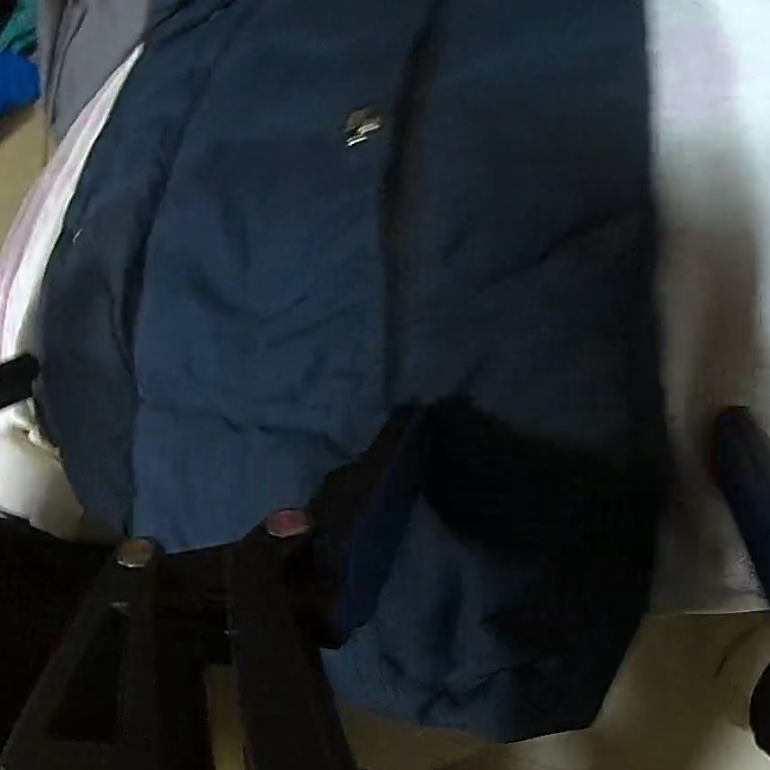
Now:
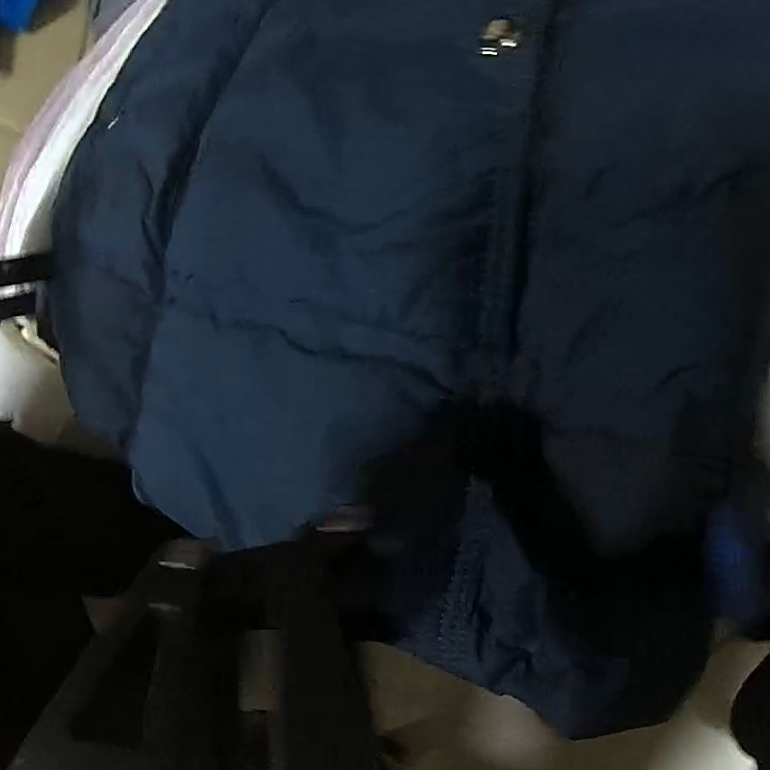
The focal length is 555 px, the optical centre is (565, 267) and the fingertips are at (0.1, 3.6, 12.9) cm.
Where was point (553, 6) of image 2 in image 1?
[405, 88]
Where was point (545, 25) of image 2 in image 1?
[395, 109]
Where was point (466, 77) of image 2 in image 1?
[335, 170]
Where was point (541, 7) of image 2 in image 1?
[392, 92]
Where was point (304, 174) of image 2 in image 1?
[223, 274]
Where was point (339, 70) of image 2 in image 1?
[241, 175]
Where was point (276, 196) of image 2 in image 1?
[203, 297]
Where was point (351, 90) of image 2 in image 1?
[251, 193]
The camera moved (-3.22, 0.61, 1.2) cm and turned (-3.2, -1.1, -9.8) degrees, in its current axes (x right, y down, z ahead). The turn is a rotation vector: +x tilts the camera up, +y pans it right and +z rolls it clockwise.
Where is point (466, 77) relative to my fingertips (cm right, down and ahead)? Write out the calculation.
Match in image 1: (335, 170)
Lens distortion: too large to triangulate
Depth by eye ≈ 13.4 cm
Right of the camera ≈ -2.5 cm
Down from the camera ≈ -4.8 cm
From the fingertips = (right, down, depth) − fingertips = (-2.5, -4.8, 13.4) − (0.1, 3.6, 12.9) = (-2.6, -8.4, 0.5) cm
Is that point where the fingertips would close? no
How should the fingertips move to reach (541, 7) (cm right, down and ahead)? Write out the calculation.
Match in image 1: (392, 92)
Lens distortion: too large to triangulate
Depth by eye ≈ 13.8 cm
Right of the camera ≈ -0.6 cm
Down from the camera ≈ -7.0 cm
From the fingertips = (right, down, depth) − fingertips = (-0.6, -7.0, 13.8) − (0.1, 3.6, 12.9) = (-0.7, -10.6, 0.9) cm
Is that point where the fingertips would close? no
